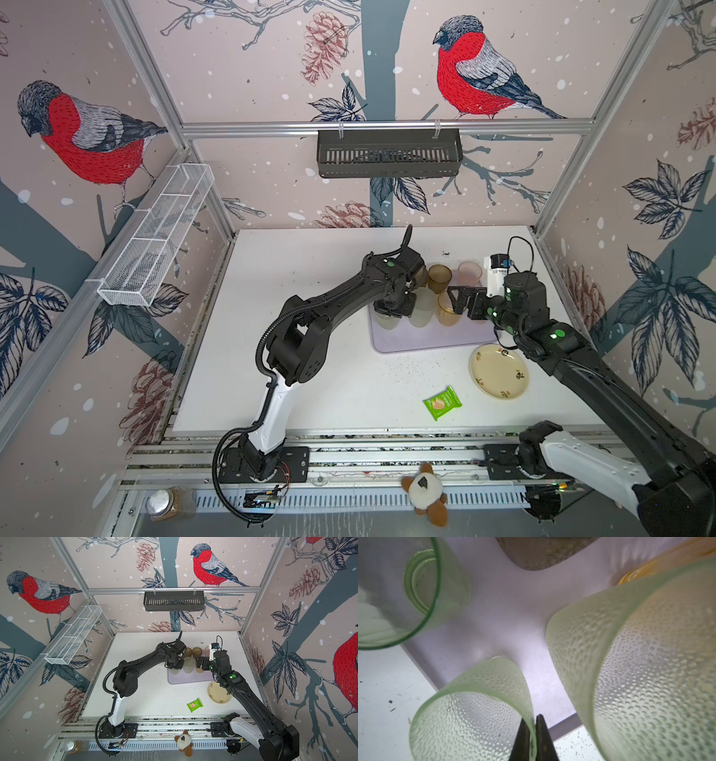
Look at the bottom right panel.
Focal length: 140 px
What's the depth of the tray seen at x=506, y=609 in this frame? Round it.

14 centimetres

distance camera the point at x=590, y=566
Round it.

14 centimetres

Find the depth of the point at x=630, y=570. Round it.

15 centimetres

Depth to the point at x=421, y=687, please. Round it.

15 centimetres

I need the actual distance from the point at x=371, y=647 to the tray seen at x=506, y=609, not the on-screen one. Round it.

10 centimetres

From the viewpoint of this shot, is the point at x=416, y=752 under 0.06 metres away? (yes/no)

no

